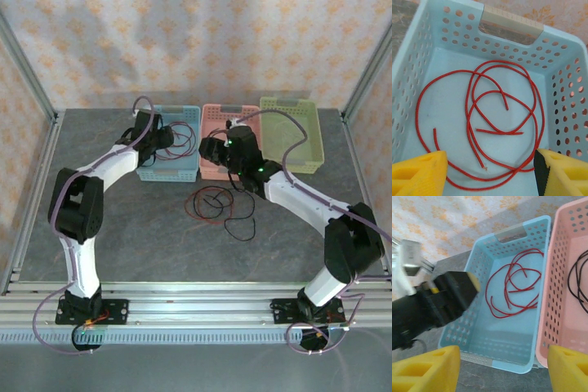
**what sideways move puts the gripper in line with the pink basket @ (x=551, y=277)? Use a full sentence.**
The side-to-side move that centers the gripper on the pink basket @ (x=551, y=277) is 78 mm to the right.

**How far in the gripper's pointing direction does the pink basket @ (x=551, y=277) lie beyond the fingertips? Use a full sentence.**
The fingertips would draw level with the pink basket @ (x=551, y=277) after a forward move of 179 mm.

